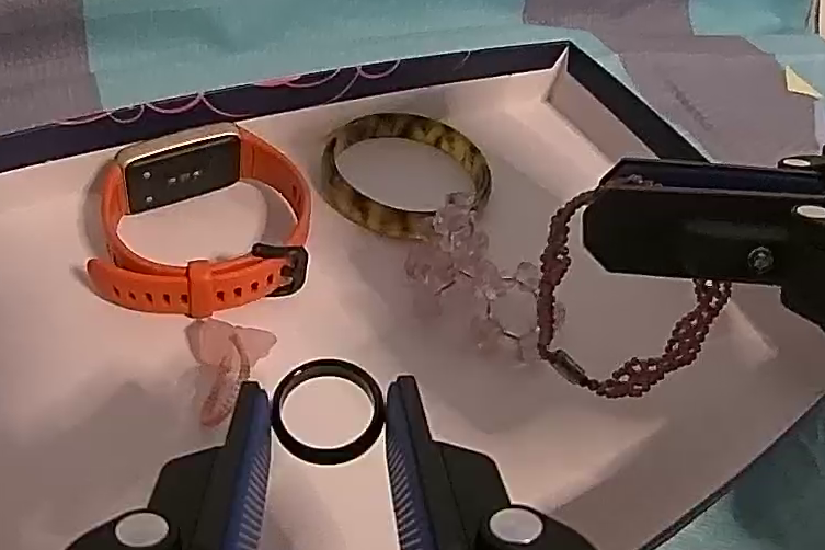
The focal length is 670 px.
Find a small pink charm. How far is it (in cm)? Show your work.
Position in the image: (222, 350)
Edge pixels: (210, 426), (235, 326)
Span in the image = sqrt((235 - 210)**2 + (426 - 326)**2) = 103 px
Real span ~ 2.8 cm
Depth = focal length * real span / span in the image = 670 * 2.8 / 103 = 18.2 cm
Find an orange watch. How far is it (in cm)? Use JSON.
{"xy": [198, 161], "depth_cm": 21.7}
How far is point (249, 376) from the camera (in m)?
0.179
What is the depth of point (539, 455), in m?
0.171
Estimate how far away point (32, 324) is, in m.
0.184
